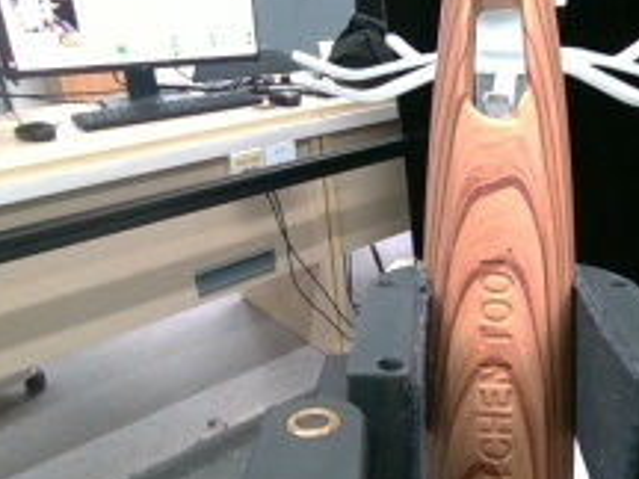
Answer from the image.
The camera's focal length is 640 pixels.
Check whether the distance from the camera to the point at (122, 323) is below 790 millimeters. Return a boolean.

false

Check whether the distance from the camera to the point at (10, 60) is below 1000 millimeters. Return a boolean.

false

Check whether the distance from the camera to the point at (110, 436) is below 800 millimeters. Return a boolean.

false

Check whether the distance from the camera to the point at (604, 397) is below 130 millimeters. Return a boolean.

true

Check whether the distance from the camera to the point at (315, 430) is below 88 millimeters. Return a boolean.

true

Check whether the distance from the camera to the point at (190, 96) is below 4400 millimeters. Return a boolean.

true

